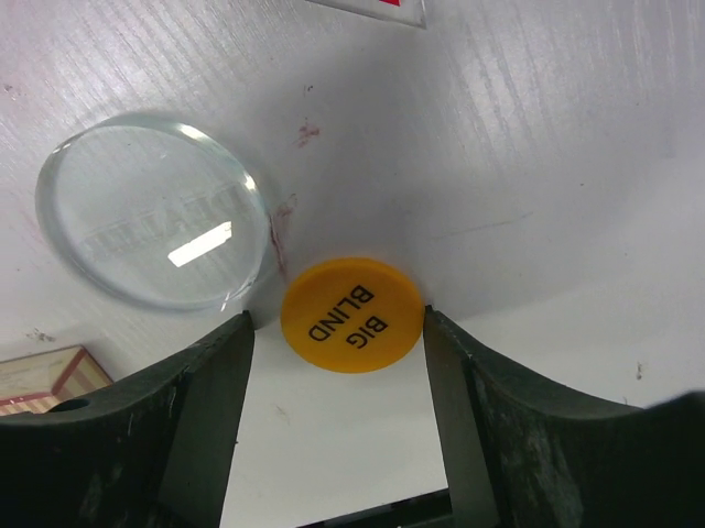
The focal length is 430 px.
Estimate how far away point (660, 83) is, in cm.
11.3
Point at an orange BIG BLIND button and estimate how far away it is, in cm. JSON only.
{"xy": [354, 310], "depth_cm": 14.9}
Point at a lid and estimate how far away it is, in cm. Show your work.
Location: (148, 208)
Edge pixels: (39, 174), (265, 249)
Size in the image = sqrt((265 - 39)^2 + (249 - 174)^2) = 238 px
Actual size ≈ 6.9 cm
Distance from the camera = focal length * actual size / size in the image = 430 * 6.9 / 238 = 12.5 cm
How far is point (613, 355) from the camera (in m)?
0.17
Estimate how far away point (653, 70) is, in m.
0.11
